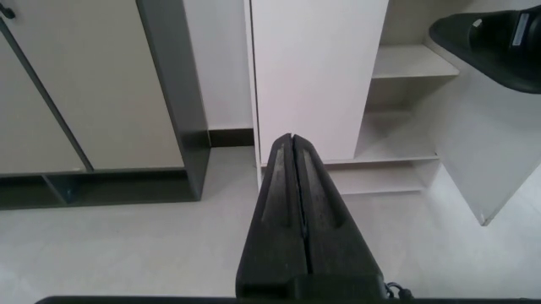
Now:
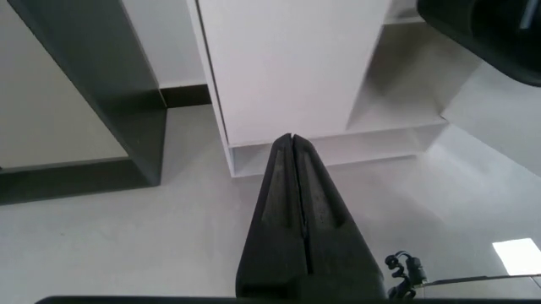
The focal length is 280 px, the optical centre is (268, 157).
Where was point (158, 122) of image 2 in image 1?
[204, 154]
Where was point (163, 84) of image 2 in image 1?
[211, 126]
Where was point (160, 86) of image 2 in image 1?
[209, 128]
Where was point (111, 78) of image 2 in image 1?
[183, 108]
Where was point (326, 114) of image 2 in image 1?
[337, 142]
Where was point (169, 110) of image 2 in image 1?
[212, 149]
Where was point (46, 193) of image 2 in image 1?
[112, 199]
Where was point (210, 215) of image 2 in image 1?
[239, 226]
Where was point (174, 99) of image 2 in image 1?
[217, 140]
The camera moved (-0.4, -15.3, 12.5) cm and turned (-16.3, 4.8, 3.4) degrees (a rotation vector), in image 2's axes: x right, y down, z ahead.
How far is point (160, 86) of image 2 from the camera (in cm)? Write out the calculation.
In image 1: (209, 128)
Lens distortion: small
Corrected for the turn = (209, 128) rotated by (16.3, -4.8, -3.4) degrees = (174, 46)
Parallax in y = 46 − 86 = -40 px
Pixels from centre = 46 − 157 = -111 px
Depth = (focal length × move down − pixels from centre × move ahead) / parallax = (280 × (-15.3) − (-111) × 12.5) / (-40) = (-4284 − (-1387.5)) / (-40) = -2896.5 / (-40) = 72.4 cm
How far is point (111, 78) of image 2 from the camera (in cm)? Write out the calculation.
In image 1: (183, 108)
Lens distortion: small
Corrected for the turn = (183, 108) rotated by (16.3, -4.8, -3.4) degrees = (141, 23)
Parallax in y = 23 − 78 = -55 px
Pixels from centre = 23 − 157 = -134 px
Depth = (focal length × move down − pixels from centre × move ahead) / parallax = (280 × (-15.3) − (-134) × 12.5) / (-55) = (-4284 − (-1675)) / (-55) = -2609 / (-55) = 47.4 cm
